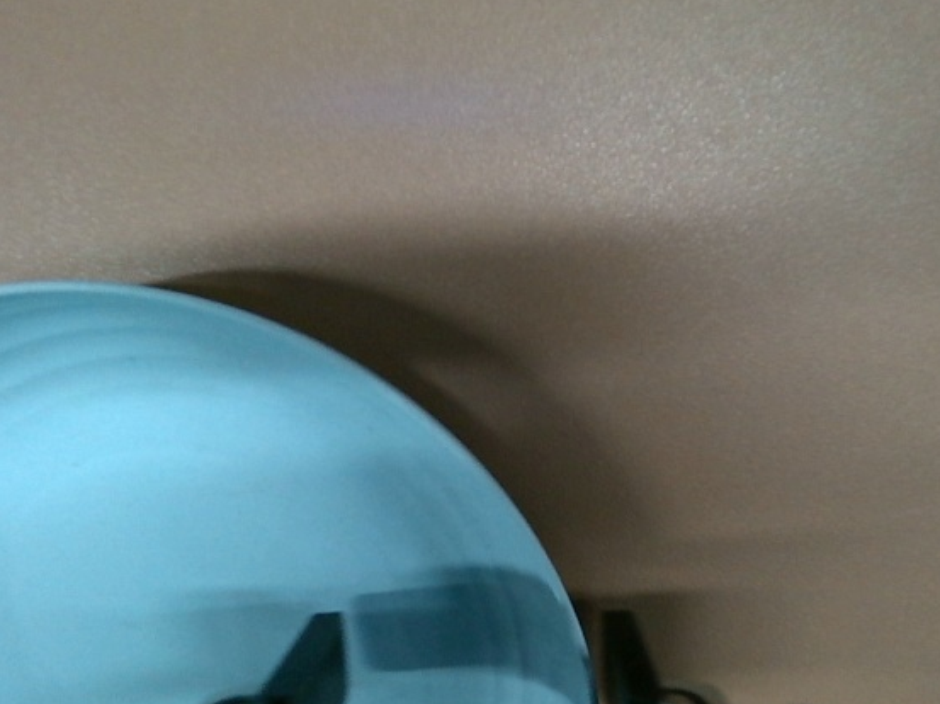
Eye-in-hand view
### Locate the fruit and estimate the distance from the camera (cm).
I can't see the fruit here.

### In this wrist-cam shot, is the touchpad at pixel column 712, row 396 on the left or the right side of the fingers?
I can't see the touchpad here.

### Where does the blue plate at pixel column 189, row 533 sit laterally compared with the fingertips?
My estimate is 6.8 cm to the left.

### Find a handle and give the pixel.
I don't see the handle anywhere in the frame.

